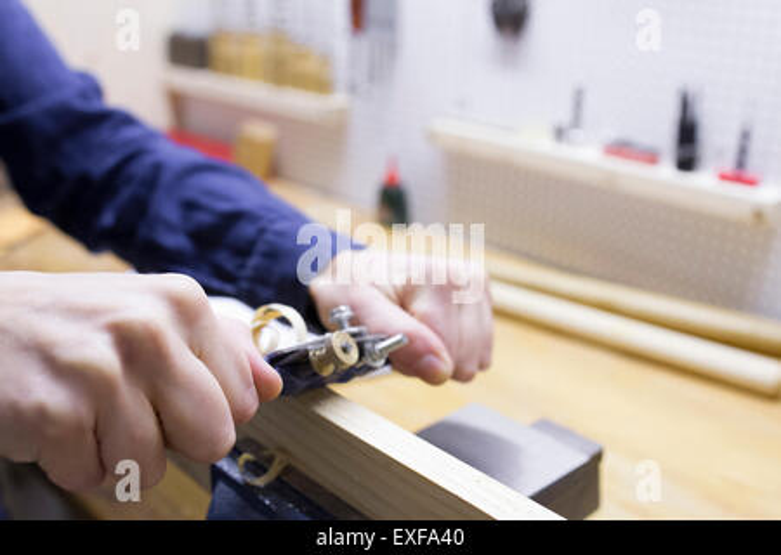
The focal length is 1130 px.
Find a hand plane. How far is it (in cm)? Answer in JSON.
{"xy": [321, 349], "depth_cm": 81.4}
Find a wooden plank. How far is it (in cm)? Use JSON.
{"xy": [379, 463], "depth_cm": 79.3}
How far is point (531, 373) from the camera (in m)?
1.182
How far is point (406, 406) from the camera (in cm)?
110.5
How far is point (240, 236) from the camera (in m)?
1.057
